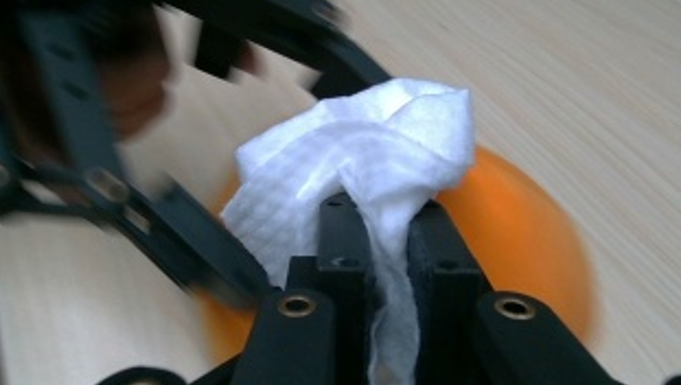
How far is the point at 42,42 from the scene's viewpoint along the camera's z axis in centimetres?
11.6

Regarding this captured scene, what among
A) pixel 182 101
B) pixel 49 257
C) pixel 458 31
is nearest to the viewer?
pixel 49 257

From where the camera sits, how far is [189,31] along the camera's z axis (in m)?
0.364

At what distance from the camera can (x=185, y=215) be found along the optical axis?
111 mm

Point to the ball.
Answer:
(524,228)

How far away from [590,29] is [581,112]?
115 millimetres

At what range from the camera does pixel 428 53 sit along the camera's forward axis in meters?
0.367

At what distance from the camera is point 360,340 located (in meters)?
0.072

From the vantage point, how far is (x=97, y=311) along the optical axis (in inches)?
8.63

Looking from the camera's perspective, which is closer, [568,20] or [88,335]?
[88,335]

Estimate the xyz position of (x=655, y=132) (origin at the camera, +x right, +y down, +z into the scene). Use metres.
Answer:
(0.215, -0.041, 0.328)

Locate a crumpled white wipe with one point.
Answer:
(360,152)

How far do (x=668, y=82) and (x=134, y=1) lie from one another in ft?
1.266

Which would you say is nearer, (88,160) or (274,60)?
(88,160)

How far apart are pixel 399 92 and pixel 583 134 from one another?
26.1 centimetres

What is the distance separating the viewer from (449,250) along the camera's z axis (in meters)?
0.078

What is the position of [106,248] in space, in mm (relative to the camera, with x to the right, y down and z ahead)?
(-120, 29, 241)

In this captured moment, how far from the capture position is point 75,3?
0.417ft

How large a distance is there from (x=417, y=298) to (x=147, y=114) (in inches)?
5.75
